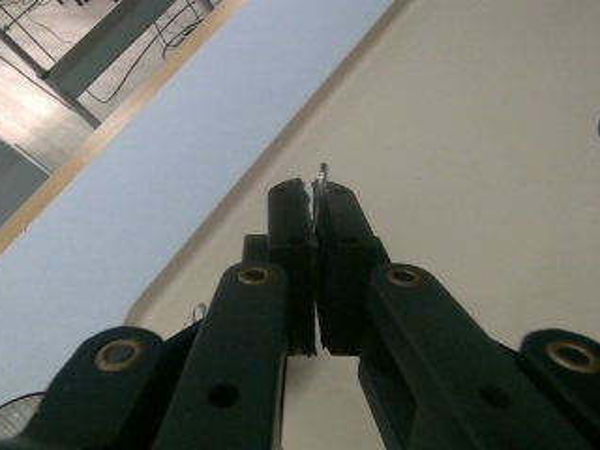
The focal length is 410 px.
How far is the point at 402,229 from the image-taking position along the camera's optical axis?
0.226 m

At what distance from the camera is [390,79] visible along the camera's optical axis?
297 millimetres

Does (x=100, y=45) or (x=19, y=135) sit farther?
(x=19, y=135)

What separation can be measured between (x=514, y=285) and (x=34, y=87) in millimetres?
3473

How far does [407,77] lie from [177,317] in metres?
0.228

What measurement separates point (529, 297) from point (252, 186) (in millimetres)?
184

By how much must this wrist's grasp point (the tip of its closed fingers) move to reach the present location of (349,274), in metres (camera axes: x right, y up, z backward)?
(0.006, -0.008, 0.025)

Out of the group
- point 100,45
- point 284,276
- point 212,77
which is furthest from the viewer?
point 100,45

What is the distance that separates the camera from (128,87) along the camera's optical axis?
221.7 centimetres

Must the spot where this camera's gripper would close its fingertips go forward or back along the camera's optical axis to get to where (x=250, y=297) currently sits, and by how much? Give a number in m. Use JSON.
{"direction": "back", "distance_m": 0.040}

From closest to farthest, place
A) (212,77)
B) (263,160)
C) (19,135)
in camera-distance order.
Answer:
(263,160)
(212,77)
(19,135)

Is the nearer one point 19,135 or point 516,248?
point 516,248

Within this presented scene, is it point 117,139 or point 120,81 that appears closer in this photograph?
point 117,139

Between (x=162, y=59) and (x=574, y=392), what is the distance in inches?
99.68

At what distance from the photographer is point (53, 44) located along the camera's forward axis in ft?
9.254

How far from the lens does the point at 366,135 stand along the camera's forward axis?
0.905 ft

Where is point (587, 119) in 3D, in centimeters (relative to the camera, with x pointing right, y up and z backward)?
(15.0, 5.5, -21.9)

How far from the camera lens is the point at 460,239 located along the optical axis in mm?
210

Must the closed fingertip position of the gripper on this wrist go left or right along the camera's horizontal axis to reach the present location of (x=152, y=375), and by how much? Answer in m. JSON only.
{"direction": "left", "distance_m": 0.025}

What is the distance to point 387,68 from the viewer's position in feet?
1.005

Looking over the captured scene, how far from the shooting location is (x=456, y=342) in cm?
6.2

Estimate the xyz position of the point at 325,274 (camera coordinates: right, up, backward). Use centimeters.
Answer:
(0.6, -1.1, -9.2)

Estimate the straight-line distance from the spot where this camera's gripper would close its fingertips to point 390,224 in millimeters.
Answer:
128

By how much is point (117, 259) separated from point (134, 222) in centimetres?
3.6

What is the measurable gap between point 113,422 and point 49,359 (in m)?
0.296

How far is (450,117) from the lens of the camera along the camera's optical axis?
10.11 inches

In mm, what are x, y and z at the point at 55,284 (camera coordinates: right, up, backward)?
(-207, -50, -333)
